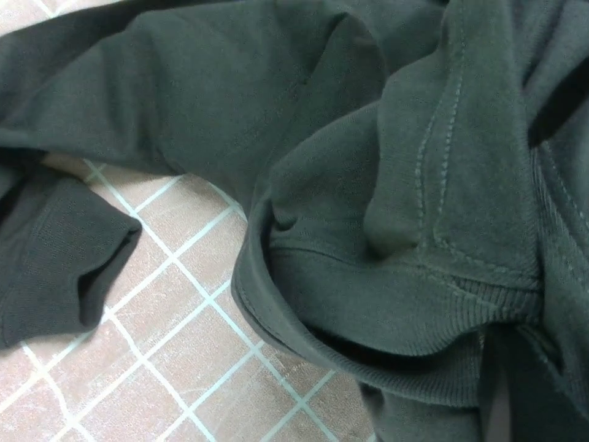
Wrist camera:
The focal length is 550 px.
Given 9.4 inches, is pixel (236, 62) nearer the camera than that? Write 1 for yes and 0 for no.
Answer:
0
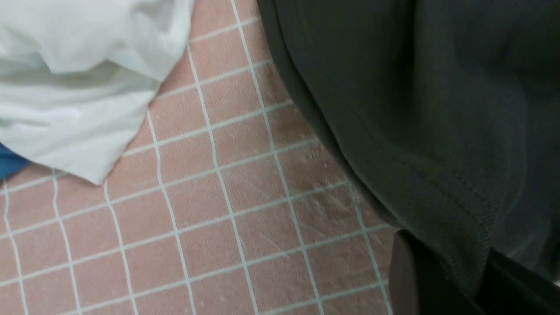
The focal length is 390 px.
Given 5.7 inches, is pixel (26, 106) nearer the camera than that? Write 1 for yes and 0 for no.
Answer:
0
